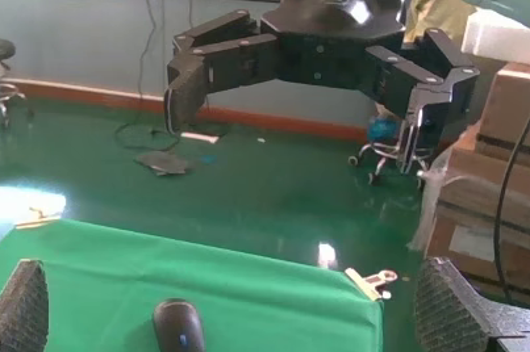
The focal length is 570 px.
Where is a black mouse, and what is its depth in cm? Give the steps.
Location: (178, 331)
Opposite edges: (157, 338), (202, 328)
Apparent size = √((202 − 157)² + (338 − 328)²) = 46 px
True size ≈ 5.5 cm
Depth = focal length × true size ÷ apparent size = 570 × 5.5 ÷ 46 = 68.2 cm
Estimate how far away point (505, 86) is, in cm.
166.5
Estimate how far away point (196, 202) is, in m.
2.415
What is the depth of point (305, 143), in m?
2.977
